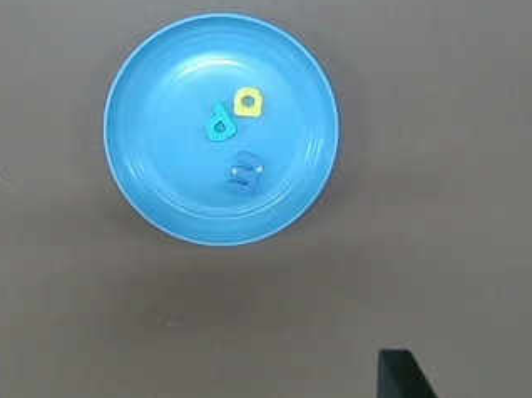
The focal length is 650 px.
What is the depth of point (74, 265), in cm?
58.4
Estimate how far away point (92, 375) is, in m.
0.595
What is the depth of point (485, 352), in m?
0.593
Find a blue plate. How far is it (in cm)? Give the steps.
Position in the image: (221, 121)
Opposite edges: (104, 129), (337, 129)
Span in pixels = 337 - 104 = 233 px
Actual span ≈ 19.7 cm
Distance from the camera = focal length * actual span / span in pixels = 650 * 19.7 / 233 = 55.0 cm
